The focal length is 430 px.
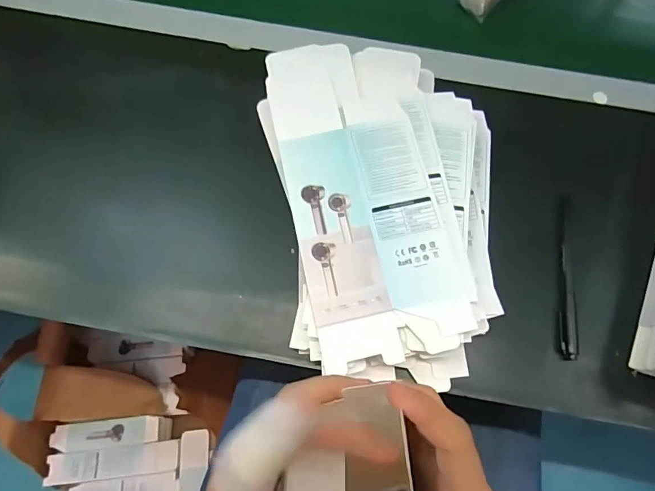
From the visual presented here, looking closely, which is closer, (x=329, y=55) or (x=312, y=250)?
(x=312, y=250)

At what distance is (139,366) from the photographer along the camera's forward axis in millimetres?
1031

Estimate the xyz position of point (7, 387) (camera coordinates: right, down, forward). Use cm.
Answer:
(-66.9, 30.0, 94.7)

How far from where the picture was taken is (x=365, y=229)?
1.095ft

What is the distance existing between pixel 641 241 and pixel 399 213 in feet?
0.771

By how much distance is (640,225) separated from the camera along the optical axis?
1.236 ft

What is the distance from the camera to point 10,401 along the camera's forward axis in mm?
950

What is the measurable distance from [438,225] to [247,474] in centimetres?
23.9

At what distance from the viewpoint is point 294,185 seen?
350mm

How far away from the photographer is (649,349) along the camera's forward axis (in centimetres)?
32.0

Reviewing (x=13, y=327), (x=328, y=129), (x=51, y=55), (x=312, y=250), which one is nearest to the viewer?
(x=312, y=250)

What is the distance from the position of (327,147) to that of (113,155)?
40.9 cm

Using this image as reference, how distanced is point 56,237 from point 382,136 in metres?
0.472

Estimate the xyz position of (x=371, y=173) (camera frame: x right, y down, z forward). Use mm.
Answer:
(37, -60, 350)

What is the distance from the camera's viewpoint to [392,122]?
36.5cm

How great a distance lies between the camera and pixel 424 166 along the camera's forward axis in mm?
351

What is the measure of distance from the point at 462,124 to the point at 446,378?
0.219 metres

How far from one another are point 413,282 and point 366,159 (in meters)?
0.111

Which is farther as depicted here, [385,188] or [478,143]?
[478,143]

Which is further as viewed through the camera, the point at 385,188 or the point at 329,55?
the point at 329,55

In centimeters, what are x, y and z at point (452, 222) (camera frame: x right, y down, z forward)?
(10.1, -1.8, 33.5)

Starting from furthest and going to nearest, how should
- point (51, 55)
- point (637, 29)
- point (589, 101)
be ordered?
point (637, 29) > point (51, 55) > point (589, 101)

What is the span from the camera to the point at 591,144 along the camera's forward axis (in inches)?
15.78
